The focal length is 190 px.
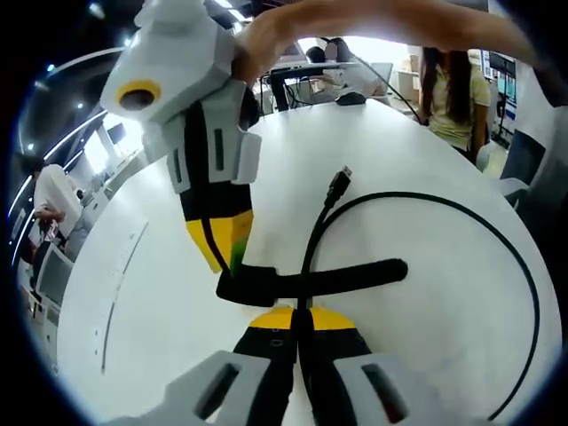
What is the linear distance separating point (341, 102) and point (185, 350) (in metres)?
0.628

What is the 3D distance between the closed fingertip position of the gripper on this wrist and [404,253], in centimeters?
9.4

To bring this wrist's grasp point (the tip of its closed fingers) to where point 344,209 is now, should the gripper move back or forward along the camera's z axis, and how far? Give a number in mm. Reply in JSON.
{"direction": "forward", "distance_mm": 59}

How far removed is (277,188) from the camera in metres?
0.234

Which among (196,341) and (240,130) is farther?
(196,341)

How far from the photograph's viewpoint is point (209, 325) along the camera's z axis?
125 millimetres

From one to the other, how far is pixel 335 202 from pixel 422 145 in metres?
0.206

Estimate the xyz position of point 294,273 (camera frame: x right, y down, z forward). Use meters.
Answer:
(-0.004, 0.044, 0.146)

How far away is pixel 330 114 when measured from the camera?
0.433 metres

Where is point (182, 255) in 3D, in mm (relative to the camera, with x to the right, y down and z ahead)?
(-137, 42, 187)

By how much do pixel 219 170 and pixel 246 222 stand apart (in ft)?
0.124

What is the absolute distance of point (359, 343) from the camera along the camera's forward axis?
0.061 m

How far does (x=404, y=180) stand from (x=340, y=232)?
112mm

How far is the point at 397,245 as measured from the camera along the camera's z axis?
0.468ft

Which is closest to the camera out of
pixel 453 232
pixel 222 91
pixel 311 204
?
pixel 222 91

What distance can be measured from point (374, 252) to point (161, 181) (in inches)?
19.99

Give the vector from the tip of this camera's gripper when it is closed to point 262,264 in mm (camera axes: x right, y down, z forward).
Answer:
(-29, -11, 35)

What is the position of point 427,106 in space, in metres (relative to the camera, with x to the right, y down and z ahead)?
(0.657, -0.578, 0.651)

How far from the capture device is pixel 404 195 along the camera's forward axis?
0.178 m

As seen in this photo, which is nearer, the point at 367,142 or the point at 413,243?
the point at 413,243

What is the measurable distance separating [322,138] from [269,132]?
155 millimetres

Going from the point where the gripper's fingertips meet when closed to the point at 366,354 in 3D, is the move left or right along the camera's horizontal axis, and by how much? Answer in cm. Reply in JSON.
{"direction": "right", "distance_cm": 2.8}

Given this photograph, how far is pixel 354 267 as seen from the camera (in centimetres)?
13.8

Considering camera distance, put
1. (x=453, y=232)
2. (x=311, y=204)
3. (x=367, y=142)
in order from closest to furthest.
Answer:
(x=453, y=232)
(x=311, y=204)
(x=367, y=142)

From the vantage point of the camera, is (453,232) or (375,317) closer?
(375,317)

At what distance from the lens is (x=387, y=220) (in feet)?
0.534

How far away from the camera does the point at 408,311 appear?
10.3cm
